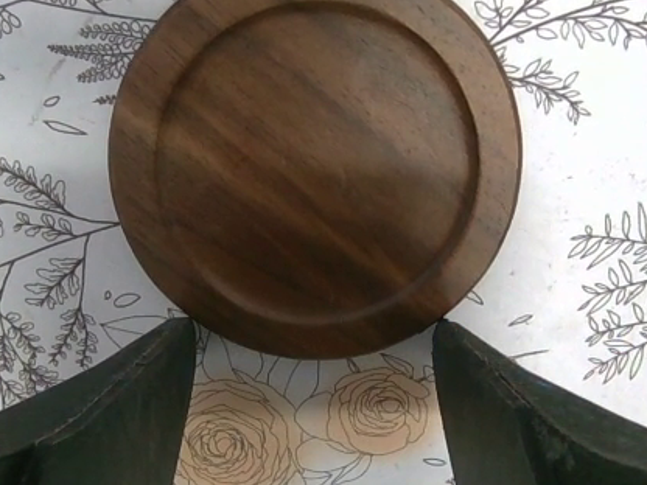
Question: Tell me how far into the scene the dark brown round coaster @ 318,154 sits, measured from the camera. In cm, please. Digits only.
Answer: 13.2

Question: Pixel 108,397 closer than pixel 501,28? True or false?
Answer: True.

Question: does pixel 367,268 exceed 9 centimetres in distance from the camera
True or false?
Answer: True.

Question: For this image, determine the depth of pixel 422,45. In cm, please. Digits only.
Answer: 12.5

Question: Pixel 507,111 is how far from the camera in cm? Digits only.
Answer: 12.7

Question: If I'm looking through this camera, how far away is pixel 193,111 in cm? Digits only.
Answer: 12.8

Question: Tell me the distance from the viewpoint to pixel 458,61. In cm, please. Digits only.
Answer: 12.4

